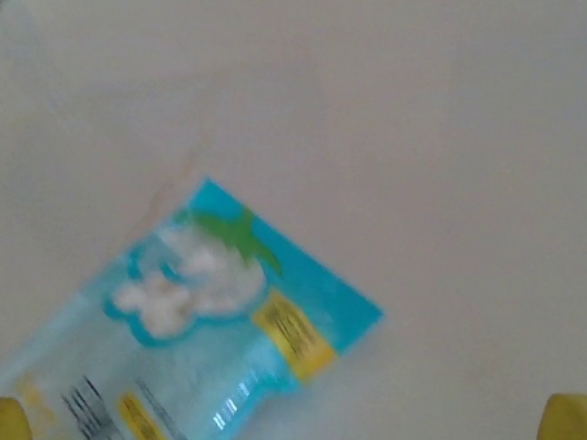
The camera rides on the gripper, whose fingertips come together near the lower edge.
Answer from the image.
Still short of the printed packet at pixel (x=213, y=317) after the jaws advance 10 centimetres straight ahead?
no
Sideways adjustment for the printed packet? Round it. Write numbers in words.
two centimetres to the left
